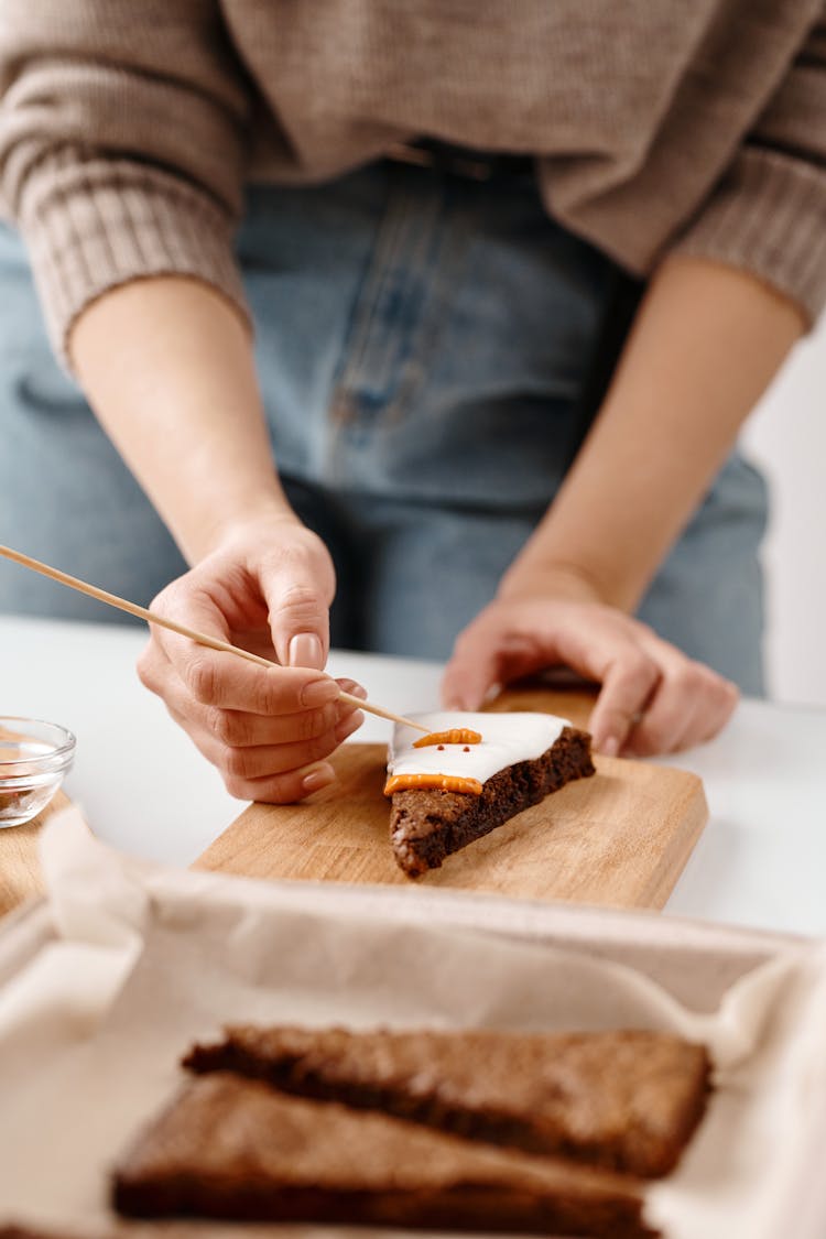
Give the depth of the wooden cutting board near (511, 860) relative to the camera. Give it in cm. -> 78.9 centimetres.
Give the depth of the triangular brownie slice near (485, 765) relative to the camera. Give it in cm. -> 82.3 centimetres.
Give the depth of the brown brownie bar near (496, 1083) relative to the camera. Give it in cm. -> 60.4 centimetres.
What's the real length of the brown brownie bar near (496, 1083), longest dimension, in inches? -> 5.9 inches.
